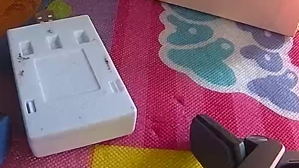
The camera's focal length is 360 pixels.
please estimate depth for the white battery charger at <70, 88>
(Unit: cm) 16
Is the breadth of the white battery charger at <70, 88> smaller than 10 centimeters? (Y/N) Y
